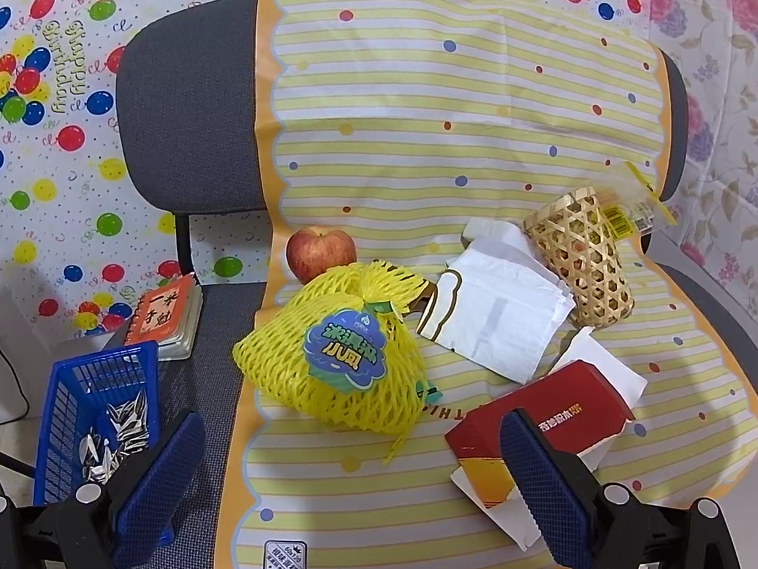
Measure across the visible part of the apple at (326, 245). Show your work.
Real size ≈ 7.5 cm
Opposite edges: (287, 263), (349, 235)
Size in the image = √((349 − 287)² + (263 − 235)²) = 68 px
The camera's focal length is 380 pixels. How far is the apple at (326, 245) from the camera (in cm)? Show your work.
Distance from the camera = focal length × real size ÷ size in the image = 380 × 7.5 ÷ 68 = 41.9 cm
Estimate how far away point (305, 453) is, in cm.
27.2
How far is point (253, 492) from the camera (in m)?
0.247
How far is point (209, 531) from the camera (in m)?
0.222
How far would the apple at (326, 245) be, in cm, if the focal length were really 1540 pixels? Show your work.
Distance from the camera = focal length × real size ÷ size in the image = 1540 × 7.5 ÷ 68 = 169.9 cm
